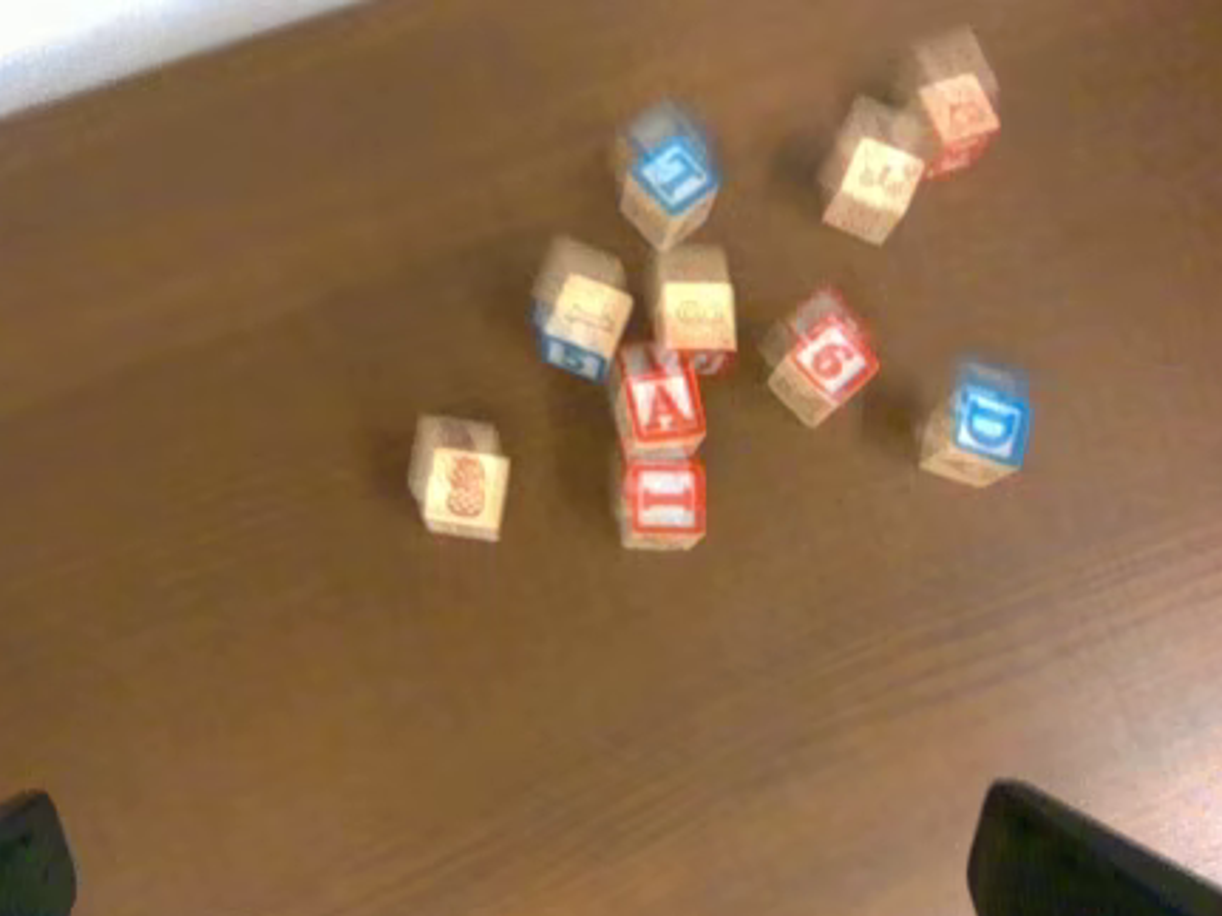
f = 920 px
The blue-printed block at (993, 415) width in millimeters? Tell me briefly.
About 32 mm.

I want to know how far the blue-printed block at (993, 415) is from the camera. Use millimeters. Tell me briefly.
About 385 mm.

